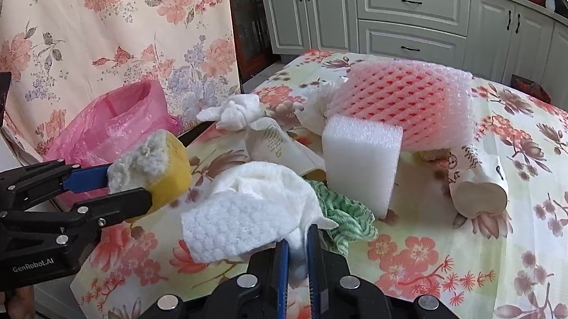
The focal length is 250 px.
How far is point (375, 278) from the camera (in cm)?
17.2
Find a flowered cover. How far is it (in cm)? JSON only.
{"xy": [426, 247], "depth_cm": 18.1}
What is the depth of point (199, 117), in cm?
29.6
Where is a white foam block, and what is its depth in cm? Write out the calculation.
Position in the image: (362, 151)
Edges: (324, 159), (395, 173)
Apparent size = sqrt((395 - 324)**2 + (173 - 159)**2) = 72 px
True size ~ 5.1 cm
Depth = focal length * true size / apparent size = 250 * 5.1 / 72 = 17.7 cm
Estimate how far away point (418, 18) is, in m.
1.232
